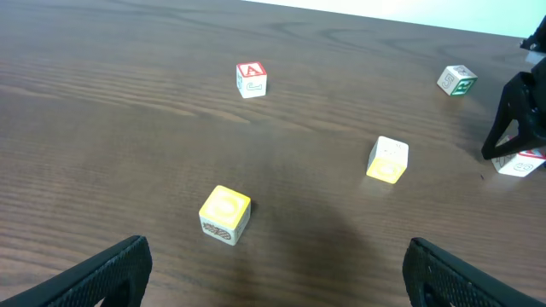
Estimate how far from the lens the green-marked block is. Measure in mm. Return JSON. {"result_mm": 367}
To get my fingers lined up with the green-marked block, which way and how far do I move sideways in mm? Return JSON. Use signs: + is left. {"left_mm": -245}
